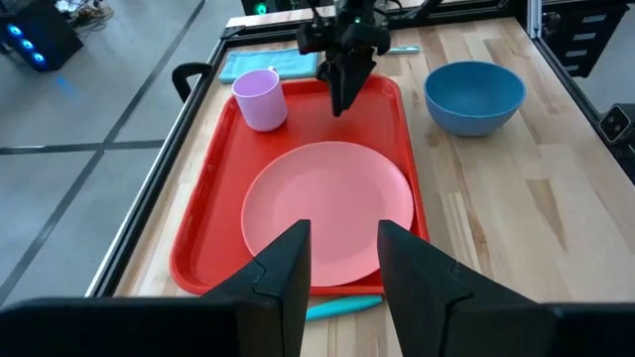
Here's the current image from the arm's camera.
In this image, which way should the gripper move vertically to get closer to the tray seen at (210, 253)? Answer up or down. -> down
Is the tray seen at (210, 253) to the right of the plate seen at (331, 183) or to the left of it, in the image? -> left
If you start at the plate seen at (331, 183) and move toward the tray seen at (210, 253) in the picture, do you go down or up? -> down
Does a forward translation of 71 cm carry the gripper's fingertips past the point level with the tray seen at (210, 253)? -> yes
